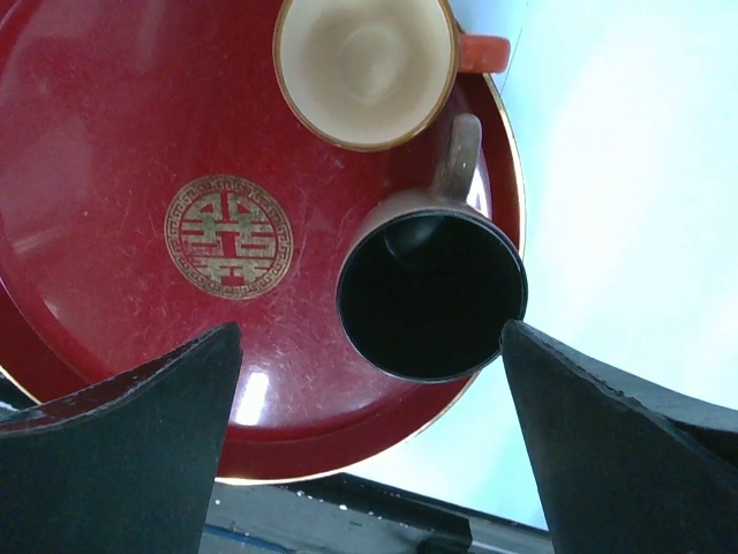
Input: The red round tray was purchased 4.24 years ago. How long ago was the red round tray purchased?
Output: The red round tray was purchased 4.24 years ago.
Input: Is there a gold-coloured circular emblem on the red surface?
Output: Yes, there is.
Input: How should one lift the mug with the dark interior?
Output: Grasp it carefully by its handle.
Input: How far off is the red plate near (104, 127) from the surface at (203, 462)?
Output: 7.2 inches
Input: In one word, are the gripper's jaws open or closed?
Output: Open
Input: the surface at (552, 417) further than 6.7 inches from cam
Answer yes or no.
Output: no
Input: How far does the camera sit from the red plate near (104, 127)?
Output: 8.8 inches
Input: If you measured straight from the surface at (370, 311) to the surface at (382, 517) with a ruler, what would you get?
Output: 8.2 inches
